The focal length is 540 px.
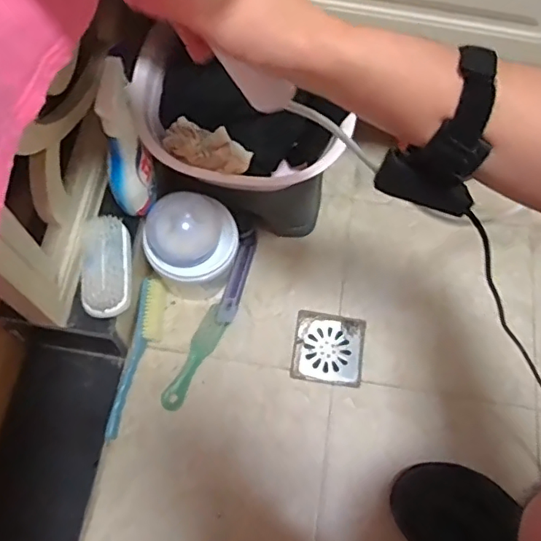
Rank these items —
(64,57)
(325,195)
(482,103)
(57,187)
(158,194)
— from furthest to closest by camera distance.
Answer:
1. (325,195)
2. (158,194)
3. (57,187)
4. (64,57)
5. (482,103)

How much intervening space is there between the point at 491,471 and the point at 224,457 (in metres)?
0.377

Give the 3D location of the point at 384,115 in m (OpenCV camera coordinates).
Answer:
(0.074, -0.101, 0.354)

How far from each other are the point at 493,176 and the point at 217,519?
0.577 meters

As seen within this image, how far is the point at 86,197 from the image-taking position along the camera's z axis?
0.688 metres

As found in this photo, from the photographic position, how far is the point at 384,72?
329mm

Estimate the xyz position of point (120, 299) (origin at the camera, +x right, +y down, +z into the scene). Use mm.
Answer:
(-177, 34, 644)

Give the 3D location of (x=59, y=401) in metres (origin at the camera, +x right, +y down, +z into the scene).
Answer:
(-0.290, 0.180, 0.747)

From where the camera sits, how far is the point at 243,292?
2.756ft

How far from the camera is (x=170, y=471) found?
734 millimetres

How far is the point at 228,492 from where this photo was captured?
73.7 centimetres

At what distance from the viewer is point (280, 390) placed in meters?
0.794

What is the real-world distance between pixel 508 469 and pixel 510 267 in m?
0.316

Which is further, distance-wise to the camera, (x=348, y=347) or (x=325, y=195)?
(x=325, y=195)

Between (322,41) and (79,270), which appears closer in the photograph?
(322,41)

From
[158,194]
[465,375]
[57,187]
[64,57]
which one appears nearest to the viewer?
[64,57]

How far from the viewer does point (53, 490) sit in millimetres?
716

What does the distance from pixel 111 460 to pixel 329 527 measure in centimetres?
30.7

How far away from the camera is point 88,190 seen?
0.690 metres

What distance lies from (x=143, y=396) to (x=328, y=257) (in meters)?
0.351

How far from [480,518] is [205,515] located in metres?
0.345

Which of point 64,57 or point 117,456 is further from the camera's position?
point 117,456

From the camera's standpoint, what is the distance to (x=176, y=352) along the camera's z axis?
31.67 inches
